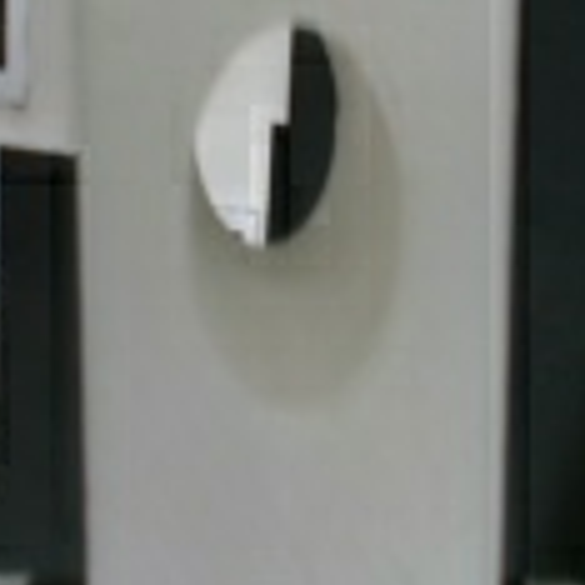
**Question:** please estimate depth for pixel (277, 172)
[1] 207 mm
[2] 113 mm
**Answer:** [1] 207 mm

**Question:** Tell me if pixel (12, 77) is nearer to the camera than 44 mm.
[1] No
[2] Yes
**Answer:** [1] No

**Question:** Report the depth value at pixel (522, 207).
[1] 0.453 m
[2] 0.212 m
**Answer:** [2] 0.212 m

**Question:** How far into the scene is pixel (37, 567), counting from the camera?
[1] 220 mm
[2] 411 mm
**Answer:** [1] 220 mm

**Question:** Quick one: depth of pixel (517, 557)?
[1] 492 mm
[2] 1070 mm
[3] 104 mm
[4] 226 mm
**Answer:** [4] 226 mm

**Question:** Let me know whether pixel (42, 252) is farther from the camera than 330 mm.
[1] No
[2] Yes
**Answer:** [1] No

